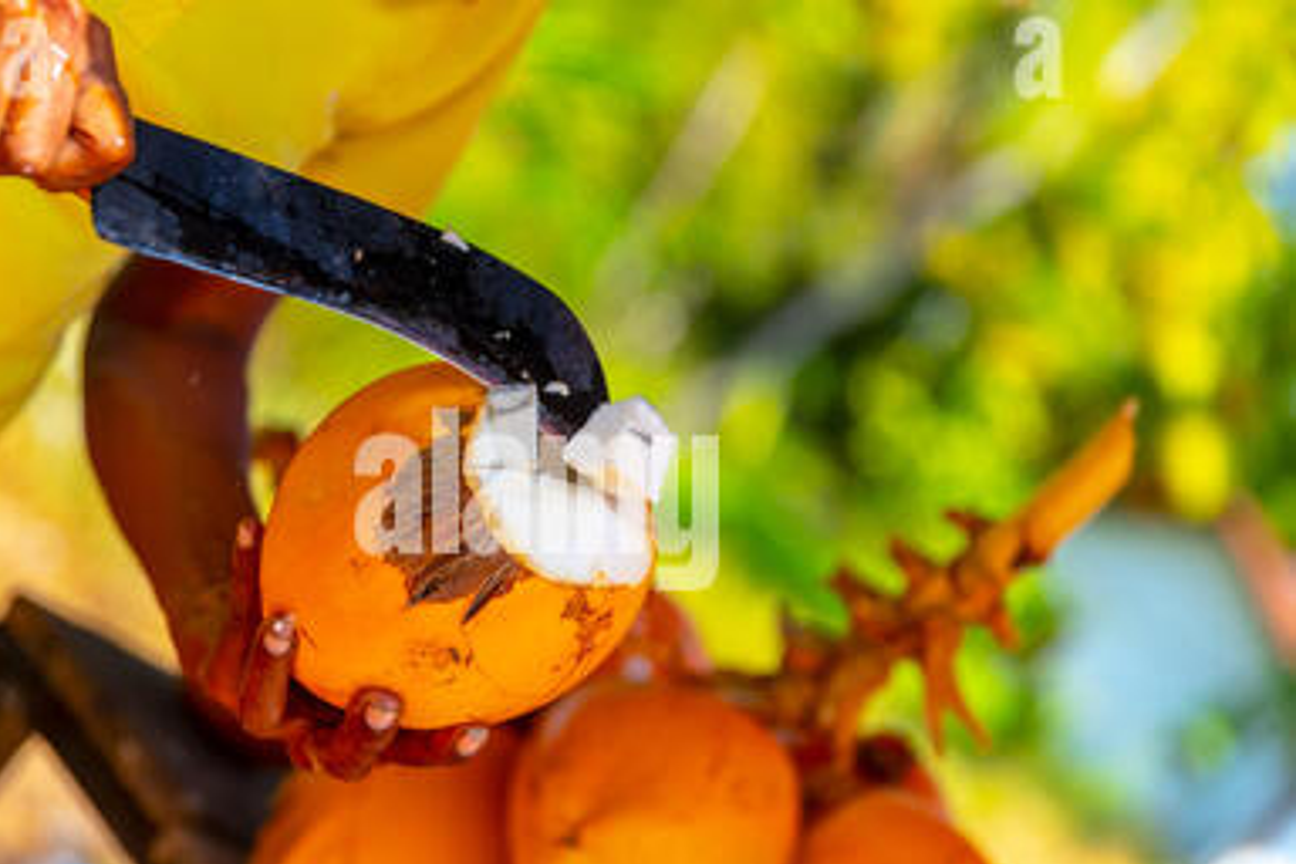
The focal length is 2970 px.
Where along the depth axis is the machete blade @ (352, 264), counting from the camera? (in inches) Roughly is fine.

around 45 inches

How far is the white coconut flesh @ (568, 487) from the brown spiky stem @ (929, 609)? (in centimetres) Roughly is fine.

around 40 centimetres

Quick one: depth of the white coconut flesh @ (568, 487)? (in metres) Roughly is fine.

around 1.19 metres

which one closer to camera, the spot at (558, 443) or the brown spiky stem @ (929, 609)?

the spot at (558, 443)

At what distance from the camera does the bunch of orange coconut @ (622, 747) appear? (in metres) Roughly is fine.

around 1.48 metres

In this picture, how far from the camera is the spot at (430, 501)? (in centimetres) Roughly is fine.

around 124 centimetres

